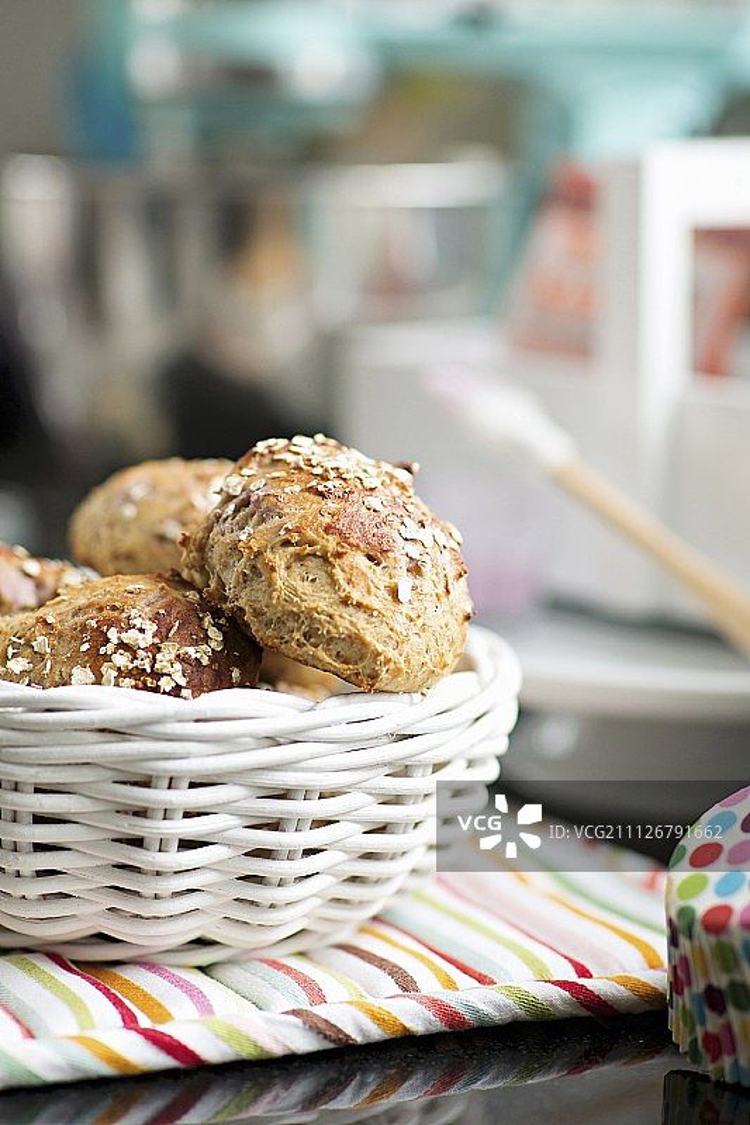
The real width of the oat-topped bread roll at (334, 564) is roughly 3.5in.
